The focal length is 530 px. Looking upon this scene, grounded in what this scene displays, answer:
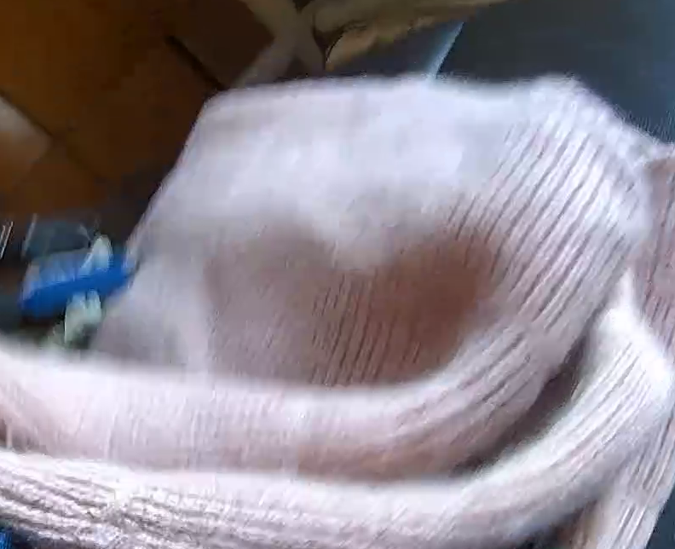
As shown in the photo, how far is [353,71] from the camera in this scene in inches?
20.83

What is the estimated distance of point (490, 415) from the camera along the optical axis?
0.318 feet

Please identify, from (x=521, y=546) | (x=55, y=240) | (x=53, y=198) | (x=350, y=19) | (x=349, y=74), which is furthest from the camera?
(x=53, y=198)

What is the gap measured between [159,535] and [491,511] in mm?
56

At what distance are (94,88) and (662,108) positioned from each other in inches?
55.72

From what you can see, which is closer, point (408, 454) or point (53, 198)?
point (408, 454)

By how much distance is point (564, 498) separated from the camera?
79mm

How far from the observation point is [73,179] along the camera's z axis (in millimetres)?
1251

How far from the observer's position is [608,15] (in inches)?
11.04

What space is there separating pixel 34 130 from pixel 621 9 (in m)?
1.336

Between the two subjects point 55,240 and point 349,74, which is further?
point 349,74

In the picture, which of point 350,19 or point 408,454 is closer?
point 408,454

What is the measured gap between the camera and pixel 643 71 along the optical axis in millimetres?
229

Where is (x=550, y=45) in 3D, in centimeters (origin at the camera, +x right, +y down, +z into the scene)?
(14.2, -15.2, 30.5)

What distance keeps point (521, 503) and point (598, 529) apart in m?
0.032

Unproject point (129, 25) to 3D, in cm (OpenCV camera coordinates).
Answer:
(-56.8, -75.2, 133.9)

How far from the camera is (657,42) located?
0.769ft

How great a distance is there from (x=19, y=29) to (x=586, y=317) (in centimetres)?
154.3

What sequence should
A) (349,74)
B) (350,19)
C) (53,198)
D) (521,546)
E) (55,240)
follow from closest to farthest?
(521,546)
(55,240)
(349,74)
(350,19)
(53,198)

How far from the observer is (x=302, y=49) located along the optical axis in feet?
3.385

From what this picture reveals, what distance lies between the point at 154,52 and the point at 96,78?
195mm

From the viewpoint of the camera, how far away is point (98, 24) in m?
1.282

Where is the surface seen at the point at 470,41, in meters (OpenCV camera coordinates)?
(0.110, -0.188, 0.386)
